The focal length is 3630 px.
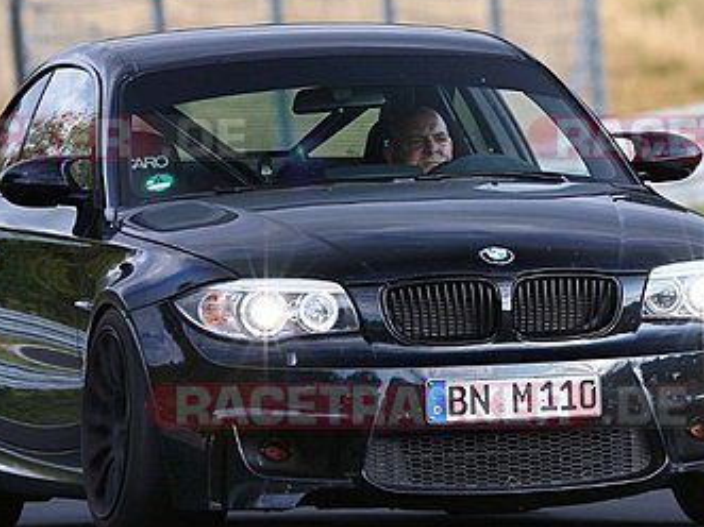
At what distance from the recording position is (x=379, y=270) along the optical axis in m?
9.38

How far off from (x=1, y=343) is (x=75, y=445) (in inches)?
28.9

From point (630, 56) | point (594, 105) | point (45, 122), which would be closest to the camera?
point (45, 122)

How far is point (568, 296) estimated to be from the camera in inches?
374

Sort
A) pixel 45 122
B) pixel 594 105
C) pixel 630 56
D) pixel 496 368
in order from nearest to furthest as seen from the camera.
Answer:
1. pixel 496 368
2. pixel 45 122
3. pixel 594 105
4. pixel 630 56

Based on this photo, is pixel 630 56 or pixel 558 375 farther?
pixel 630 56

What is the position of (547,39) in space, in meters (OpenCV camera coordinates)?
(1.67, -1.92, 31.02)

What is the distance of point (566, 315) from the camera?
31.1 feet

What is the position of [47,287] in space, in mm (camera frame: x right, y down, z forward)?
(-877, 70, 10497)

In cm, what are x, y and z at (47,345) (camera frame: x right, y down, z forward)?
(-87, 23, 1045)

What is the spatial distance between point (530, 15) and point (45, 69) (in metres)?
21.0

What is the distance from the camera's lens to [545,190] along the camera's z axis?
10.2 meters

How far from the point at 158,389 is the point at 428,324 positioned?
72cm

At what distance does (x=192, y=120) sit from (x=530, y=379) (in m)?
1.73

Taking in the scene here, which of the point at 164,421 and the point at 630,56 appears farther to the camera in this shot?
the point at 630,56

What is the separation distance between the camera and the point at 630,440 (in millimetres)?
9507

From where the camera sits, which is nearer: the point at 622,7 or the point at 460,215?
the point at 460,215

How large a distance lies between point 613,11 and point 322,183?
3088 centimetres

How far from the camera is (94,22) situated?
122ft

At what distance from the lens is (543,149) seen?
2474 centimetres

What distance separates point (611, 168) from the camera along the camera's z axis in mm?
10703

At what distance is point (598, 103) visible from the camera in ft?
90.8

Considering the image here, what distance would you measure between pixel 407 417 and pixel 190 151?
4.94 ft
